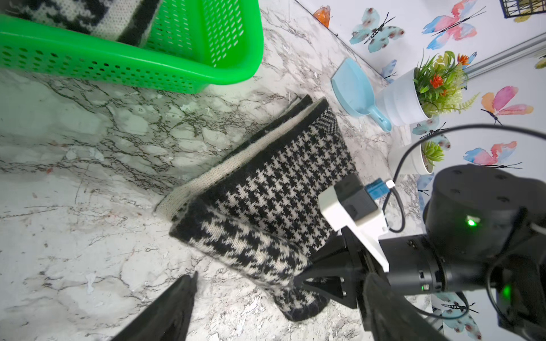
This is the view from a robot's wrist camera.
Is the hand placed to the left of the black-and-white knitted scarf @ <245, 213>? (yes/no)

no

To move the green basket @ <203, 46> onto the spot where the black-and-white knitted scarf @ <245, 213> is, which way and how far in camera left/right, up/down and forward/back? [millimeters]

right: 60 millimeters, down: 216 millimeters and back: 8 millimeters

